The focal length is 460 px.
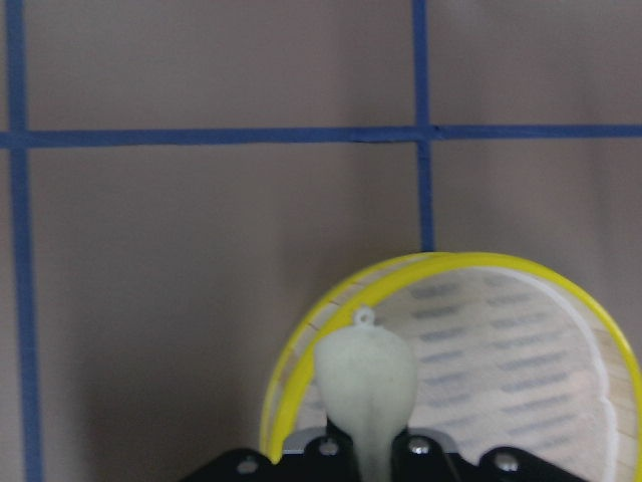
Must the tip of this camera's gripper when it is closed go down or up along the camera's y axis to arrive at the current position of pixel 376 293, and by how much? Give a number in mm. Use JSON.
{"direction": "up", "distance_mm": 30}

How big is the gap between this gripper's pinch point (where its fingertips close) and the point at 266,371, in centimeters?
13.5

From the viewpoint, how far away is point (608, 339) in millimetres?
290

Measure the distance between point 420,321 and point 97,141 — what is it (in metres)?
0.218

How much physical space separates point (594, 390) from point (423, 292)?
0.134 m

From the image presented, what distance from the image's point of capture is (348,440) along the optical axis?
12.4 centimetres

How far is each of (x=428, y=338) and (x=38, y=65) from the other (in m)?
0.277

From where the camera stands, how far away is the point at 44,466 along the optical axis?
257 mm

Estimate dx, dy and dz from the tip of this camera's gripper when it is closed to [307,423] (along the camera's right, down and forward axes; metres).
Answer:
(-0.022, 0.043, 0.097)

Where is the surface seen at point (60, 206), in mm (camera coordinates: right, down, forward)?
(-150, -19, 262)

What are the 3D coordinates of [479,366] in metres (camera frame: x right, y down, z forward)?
(0.097, 0.079, 0.290)

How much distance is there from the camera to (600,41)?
0.342 m

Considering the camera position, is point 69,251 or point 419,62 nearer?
point 69,251

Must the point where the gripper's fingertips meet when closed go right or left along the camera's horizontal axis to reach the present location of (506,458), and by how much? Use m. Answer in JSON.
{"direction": "right", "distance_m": 0.029}

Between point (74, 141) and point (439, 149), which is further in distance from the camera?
point (439, 149)

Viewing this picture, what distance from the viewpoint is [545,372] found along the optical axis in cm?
29.8

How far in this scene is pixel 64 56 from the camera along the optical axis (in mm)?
265

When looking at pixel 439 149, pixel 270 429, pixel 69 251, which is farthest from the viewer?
pixel 439 149

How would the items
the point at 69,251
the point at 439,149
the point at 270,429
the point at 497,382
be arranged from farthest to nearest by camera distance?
the point at 439,149, the point at 497,382, the point at 69,251, the point at 270,429

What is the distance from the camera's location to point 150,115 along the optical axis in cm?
27.4

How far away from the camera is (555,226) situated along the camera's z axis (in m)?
0.330

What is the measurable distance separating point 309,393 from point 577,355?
17.8cm

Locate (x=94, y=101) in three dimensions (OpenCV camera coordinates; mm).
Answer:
(-133, -80, 267)

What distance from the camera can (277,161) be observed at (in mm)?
289

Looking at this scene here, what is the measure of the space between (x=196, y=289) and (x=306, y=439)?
0.562 ft

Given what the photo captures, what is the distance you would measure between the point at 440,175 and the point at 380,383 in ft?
0.647

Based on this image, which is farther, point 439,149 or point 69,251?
point 439,149
